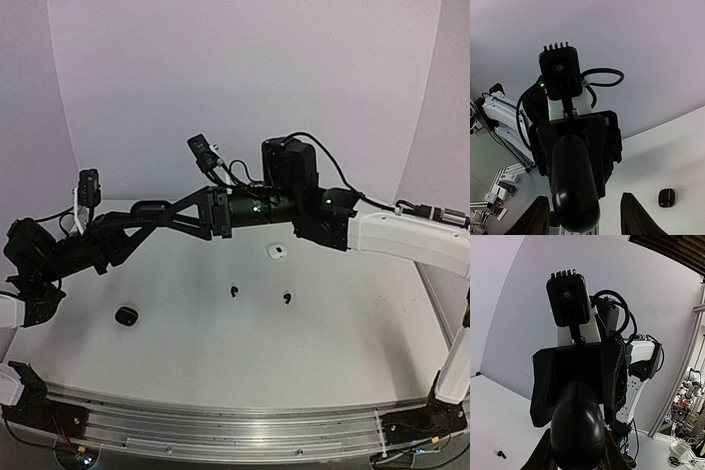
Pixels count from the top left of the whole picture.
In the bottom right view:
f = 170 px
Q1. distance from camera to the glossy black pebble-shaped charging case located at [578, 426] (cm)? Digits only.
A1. 6

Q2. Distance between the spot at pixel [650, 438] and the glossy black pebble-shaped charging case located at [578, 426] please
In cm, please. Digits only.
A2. 92

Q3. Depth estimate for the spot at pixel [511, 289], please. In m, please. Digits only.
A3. 0.80

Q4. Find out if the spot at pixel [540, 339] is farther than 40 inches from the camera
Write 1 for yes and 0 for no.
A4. 0

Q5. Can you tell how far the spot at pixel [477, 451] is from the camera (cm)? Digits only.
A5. 35

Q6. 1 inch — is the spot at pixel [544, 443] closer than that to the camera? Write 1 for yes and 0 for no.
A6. 0

